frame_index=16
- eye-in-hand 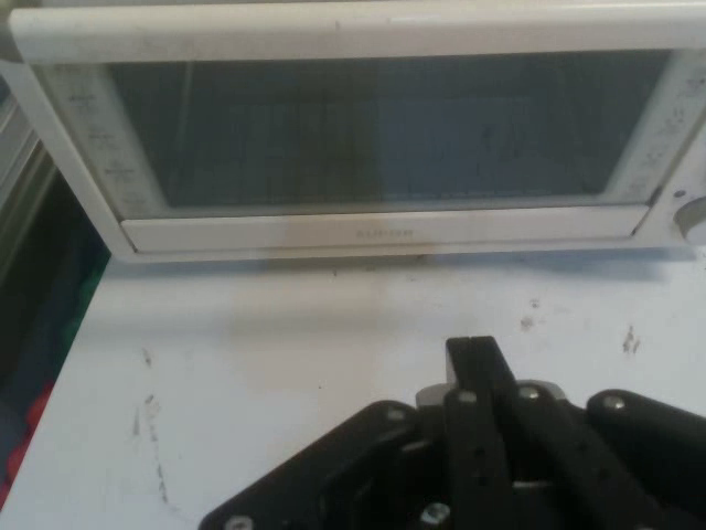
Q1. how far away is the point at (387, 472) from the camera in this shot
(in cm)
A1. approx. 12.6cm

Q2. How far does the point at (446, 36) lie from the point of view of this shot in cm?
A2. approx. 29.4cm

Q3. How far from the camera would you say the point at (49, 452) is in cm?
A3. approx. 47.4cm

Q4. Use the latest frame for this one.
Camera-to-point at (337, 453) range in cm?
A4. approx. 12.0cm

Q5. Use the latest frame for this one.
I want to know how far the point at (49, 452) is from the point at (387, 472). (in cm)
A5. approx. 42.2cm

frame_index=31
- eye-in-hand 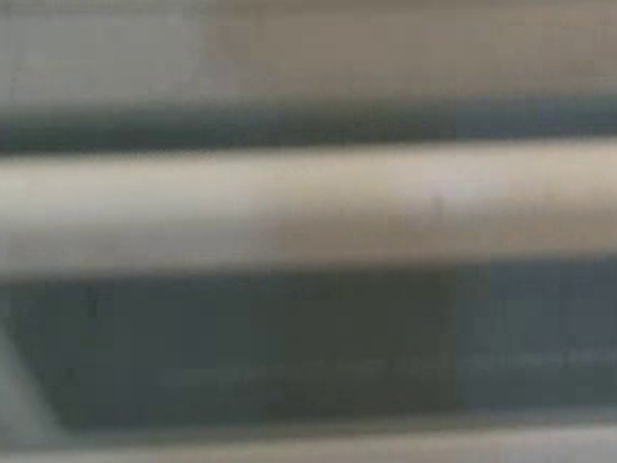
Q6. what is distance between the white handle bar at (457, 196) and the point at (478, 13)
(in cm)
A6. approx. 4.9cm

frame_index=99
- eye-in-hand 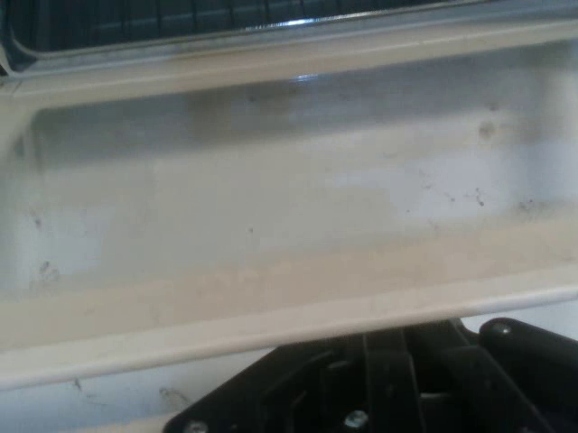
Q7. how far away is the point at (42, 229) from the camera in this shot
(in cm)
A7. approx. 33.6cm

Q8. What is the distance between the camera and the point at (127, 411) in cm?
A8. approx. 29.5cm

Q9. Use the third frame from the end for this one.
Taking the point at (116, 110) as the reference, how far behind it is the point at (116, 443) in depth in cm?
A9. approx. 8.0cm

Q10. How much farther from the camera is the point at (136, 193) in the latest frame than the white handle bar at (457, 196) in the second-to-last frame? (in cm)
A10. 8.7cm

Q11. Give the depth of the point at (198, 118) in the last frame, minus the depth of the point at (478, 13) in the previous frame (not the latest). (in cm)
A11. 8.3cm

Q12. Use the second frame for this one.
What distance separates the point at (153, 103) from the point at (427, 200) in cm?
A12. approx. 8.0cm

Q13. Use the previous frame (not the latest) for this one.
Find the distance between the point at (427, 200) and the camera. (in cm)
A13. approx. 25.7cm

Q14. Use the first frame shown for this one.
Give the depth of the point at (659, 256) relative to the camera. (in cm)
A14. approx. 55.6cm

